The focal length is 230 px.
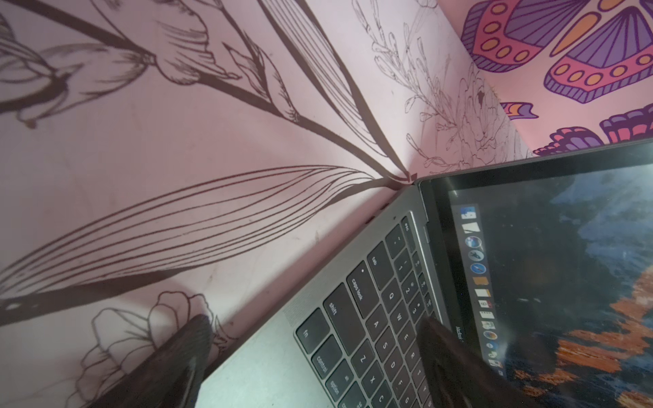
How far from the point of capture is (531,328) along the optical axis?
6.67 inches

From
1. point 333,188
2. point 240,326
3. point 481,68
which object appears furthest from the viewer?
point 481,68

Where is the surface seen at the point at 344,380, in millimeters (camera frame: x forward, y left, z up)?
(134, -17, -99)

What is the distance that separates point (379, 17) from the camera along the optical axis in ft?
0.459

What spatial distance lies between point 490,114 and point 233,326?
0.970 ft

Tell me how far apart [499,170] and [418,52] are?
0.095 metres

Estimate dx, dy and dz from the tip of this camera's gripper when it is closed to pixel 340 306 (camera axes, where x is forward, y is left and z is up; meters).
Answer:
(0.032, -0.014, -0.005)

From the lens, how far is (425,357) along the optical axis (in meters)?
0.094

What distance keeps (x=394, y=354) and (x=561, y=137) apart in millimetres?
388

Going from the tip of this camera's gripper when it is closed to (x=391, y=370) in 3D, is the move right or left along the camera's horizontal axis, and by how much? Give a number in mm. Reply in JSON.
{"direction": "right", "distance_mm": 53}

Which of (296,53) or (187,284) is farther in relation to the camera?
(296,53)

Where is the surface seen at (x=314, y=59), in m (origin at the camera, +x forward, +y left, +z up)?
(0.116, 0.001, 0.067)

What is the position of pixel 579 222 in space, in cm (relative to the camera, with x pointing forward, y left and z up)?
(12.6, -14.6, -1.2)

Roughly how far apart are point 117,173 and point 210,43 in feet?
0.185

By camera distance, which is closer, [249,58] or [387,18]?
[249,58]

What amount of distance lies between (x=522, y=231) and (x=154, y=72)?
204 millimetres

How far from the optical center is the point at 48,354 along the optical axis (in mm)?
70

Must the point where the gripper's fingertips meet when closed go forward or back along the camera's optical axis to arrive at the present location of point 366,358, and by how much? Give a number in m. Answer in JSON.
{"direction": "forward", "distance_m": 0.048}

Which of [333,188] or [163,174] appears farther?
[333,188]

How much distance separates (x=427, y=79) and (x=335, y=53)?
89mm

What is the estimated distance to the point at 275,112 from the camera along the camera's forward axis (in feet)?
0.348

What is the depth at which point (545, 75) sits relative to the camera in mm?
244

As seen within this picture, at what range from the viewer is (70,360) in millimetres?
73

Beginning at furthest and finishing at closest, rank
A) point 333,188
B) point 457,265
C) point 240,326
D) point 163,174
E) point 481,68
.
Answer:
point 481,68 > point 457,265 > point 333,188 > point 240,326 > point 163,174

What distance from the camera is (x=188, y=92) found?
86 mm

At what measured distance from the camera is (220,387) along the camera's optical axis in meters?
0.093

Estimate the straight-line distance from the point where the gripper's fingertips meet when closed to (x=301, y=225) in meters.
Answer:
0.045
